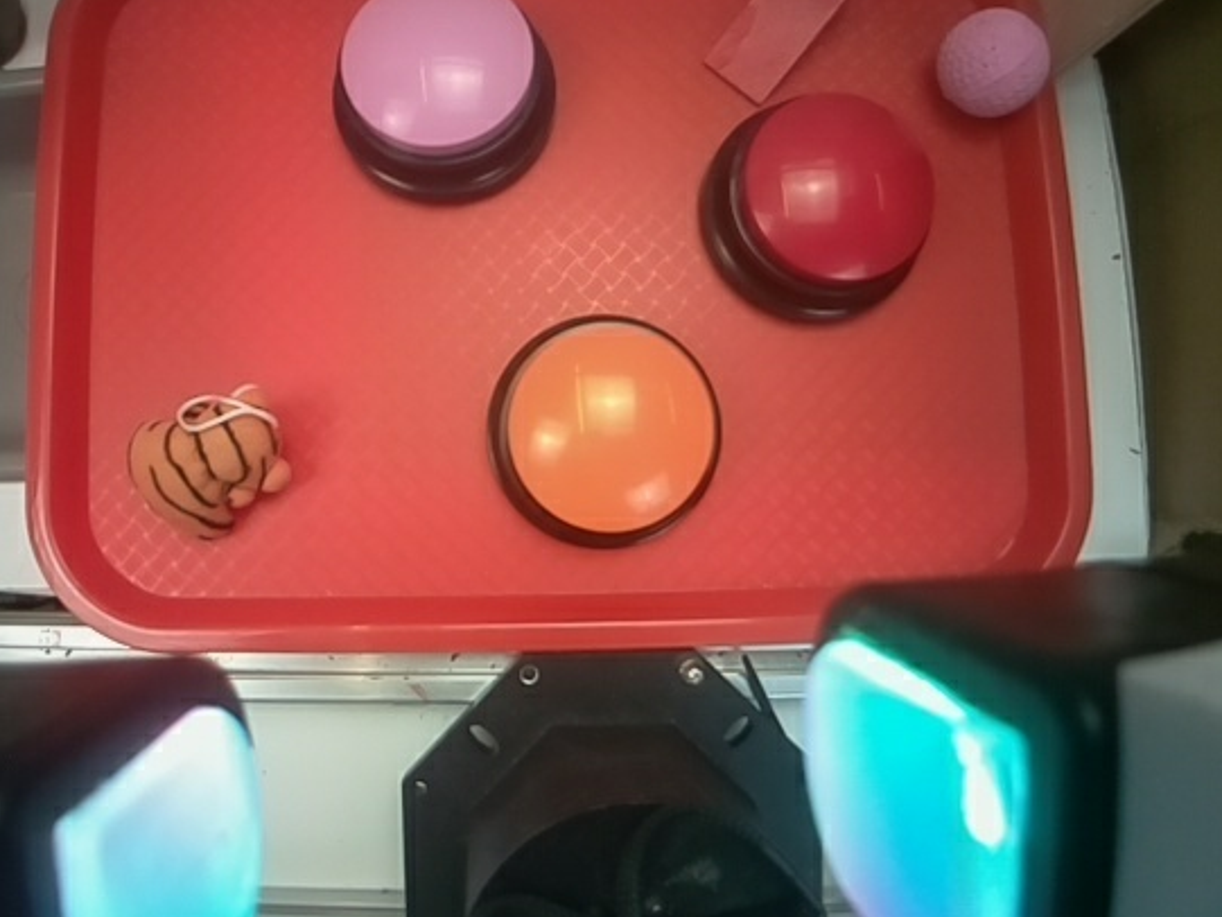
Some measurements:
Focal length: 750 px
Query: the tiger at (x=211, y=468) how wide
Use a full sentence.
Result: To fit around the tiger at (x=211, y=468), the fingers should spread 5.4 cm.
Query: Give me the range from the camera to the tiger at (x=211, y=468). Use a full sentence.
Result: Measured from the camera, the tiger at (x=211, y=468) is 26.0 cm away.
